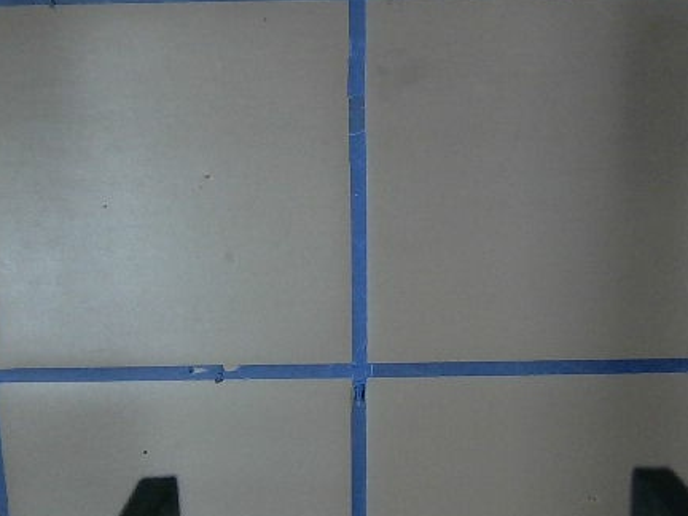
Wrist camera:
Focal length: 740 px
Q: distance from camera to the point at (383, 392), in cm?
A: Approx. 49.2cm.
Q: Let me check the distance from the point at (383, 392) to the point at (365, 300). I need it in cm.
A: Approx. 6.5cm.
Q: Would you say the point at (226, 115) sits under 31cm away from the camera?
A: Nope.
